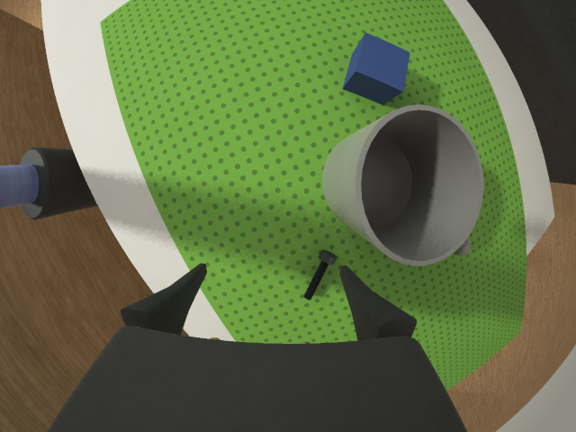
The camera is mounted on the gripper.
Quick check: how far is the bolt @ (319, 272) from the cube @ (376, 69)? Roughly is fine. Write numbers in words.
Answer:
seventeen centimetres
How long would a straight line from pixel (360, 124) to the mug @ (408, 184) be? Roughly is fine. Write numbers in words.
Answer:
seven centimetres
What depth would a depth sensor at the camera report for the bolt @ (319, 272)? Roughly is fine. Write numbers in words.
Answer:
twenty centimetres
